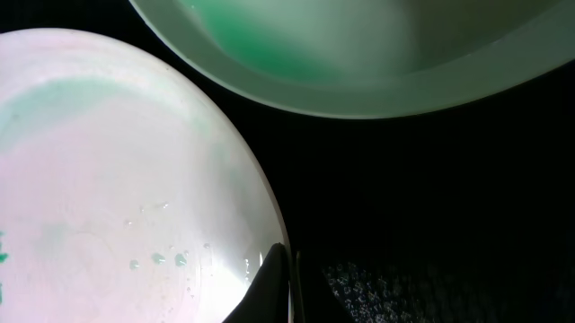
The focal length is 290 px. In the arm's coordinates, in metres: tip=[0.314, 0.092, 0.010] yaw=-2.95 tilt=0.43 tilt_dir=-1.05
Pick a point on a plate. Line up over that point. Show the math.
Plate: pixel (142, 223)
Going straight down, the gripper lands at: (290, 251)
Offset right in the image ≈ -0.059 m
Offset up in the image ≈ 0.008 m
Image right, in the arm's axes = (cos(yaw), sin(yaw)) = (cos(-2.95), sin(-2.95)) = (-0.982, -0.190)
Image up, in the arm's axes = (-sin(yaw), cos(yaw)) = (0.190, -0.982)
Move = offset right · image right + offset up · image up = -0.059 · (-0.982, -0.190) + 0.008 · (0.190, -0.982) = (0.059, 0.003) m
New position = tip + move = (0.314, 0.092) + (0.059, 0.003) = (0.373, 0.095) m
Length of the move = √(0.059² + 0.003²) = 0.059 m
Lined up already (within 0.02 m)? 0.059 ≥ 0.02, so no
